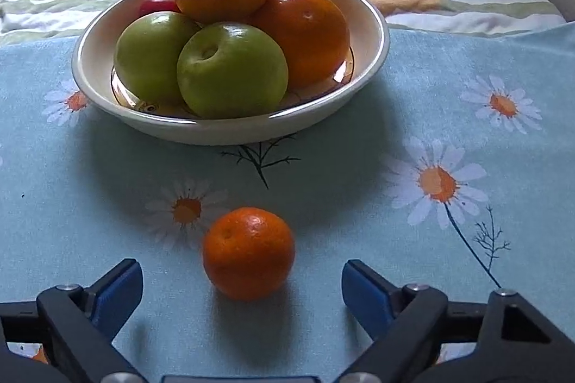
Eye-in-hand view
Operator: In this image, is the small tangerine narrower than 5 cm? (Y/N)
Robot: Y
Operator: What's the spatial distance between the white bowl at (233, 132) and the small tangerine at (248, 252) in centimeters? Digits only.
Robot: 6.4
